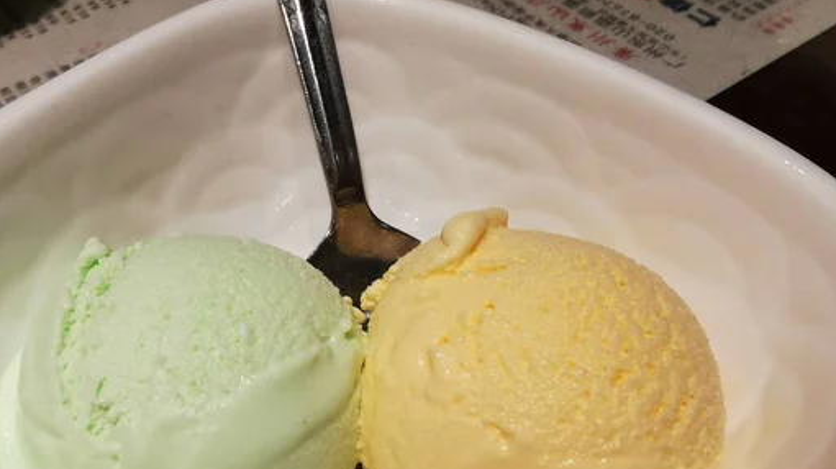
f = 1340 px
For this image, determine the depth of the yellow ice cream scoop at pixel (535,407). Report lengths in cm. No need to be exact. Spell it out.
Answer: Eighteen centimetres.
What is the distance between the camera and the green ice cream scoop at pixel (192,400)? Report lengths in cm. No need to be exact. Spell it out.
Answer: Nineteen centimetres.
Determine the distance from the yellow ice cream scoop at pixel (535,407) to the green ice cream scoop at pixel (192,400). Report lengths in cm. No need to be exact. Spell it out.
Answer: Five centimetres.
